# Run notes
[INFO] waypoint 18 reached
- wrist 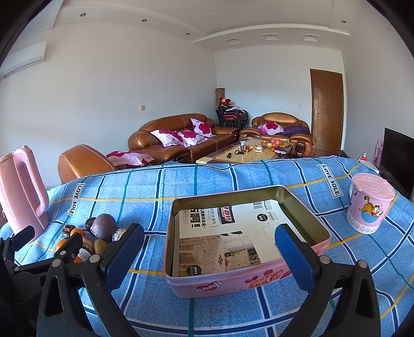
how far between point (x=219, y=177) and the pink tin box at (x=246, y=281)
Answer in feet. 0.7
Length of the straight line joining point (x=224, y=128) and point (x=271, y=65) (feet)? 7.3
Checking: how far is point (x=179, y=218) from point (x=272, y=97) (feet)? 13.8
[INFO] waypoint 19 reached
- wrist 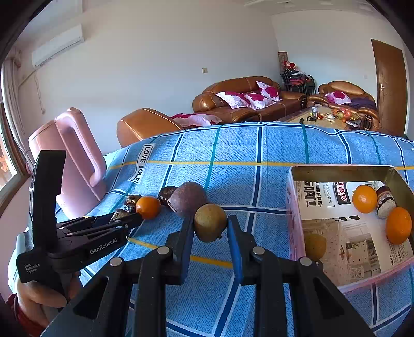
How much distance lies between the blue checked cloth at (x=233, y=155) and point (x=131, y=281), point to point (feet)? 0.8
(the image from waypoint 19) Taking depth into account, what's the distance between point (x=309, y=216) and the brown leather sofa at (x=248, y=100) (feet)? 7.7
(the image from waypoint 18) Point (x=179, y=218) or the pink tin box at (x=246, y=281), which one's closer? pink tin box at (x=246, y=281)
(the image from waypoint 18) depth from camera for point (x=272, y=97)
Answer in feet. 11.4
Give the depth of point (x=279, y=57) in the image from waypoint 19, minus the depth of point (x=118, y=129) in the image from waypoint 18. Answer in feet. 2.8
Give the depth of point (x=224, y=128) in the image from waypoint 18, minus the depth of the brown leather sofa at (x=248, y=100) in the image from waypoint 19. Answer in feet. 4.3
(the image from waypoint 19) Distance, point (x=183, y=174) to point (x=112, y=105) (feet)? 6.9
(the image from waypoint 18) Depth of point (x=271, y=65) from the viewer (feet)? 10.2
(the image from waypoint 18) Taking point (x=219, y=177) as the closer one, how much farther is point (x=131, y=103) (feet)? 6.1
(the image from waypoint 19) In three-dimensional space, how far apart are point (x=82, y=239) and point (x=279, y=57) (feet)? 15.6
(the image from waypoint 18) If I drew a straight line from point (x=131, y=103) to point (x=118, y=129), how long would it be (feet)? 1.6
